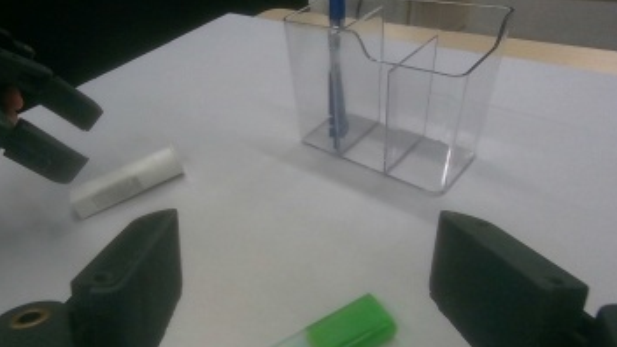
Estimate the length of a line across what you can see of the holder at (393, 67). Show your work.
True size ≈ 13.4 cm
Opposite edges: (290, 54), (487, 104)
Size in the image = sqrt((487 - 290)^2 + (104 - 54)^2) = 203 px
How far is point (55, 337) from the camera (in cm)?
5.8
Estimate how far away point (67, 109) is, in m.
0.30
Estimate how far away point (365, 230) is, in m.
0.25
